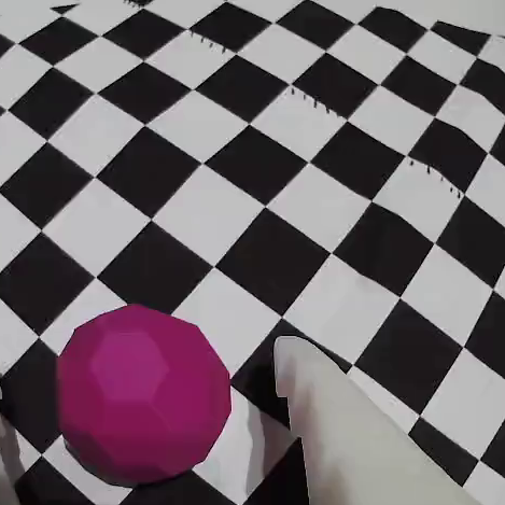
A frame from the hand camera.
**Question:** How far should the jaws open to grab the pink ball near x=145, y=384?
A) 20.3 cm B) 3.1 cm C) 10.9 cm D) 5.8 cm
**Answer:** B

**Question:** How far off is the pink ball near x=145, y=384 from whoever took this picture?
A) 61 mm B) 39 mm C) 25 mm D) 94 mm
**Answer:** D

